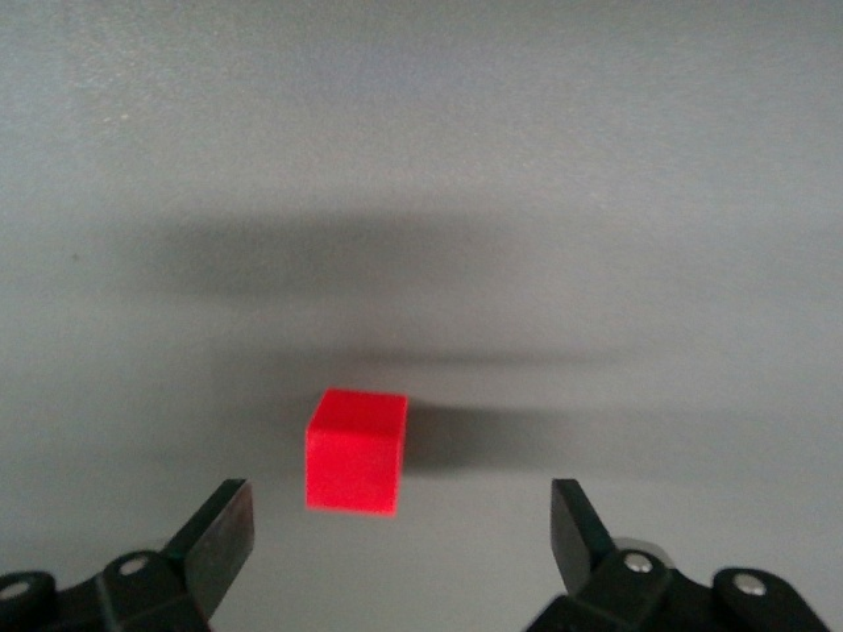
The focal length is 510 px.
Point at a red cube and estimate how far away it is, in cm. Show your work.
Pixel: (356, 431)
Endpoints: (348, 510), (359, 392)
Size in pixels = sqrt((359 - 348)^2 + (510 - 392)^2) = 119 px
Real size: about 4.7 cm
Depth = focal length * real size / size in pixels = 510 * 4.7 / 119 = 20.1 cm
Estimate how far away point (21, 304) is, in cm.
21.1
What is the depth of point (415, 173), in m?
0.192
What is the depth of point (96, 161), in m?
0.193
